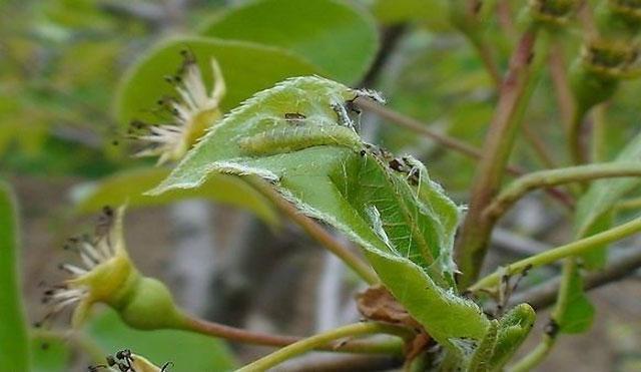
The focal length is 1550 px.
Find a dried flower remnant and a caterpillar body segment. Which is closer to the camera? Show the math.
Dried flower remnant: at (110, 282), depth ≈ 17.4 cm
Caterpillar body segment: at (299, 139), depth ≈ 13.6 cm
Compare the depths: 13.6 < 17.4
Closer to the camera: caterpillar body segment
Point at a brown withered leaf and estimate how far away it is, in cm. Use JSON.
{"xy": [392, 314], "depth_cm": 16.3}
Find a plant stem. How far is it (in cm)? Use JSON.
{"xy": [496, 155], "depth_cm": 18.0}
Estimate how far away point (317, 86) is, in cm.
14.3
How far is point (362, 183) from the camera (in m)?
0.139
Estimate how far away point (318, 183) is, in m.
0.134
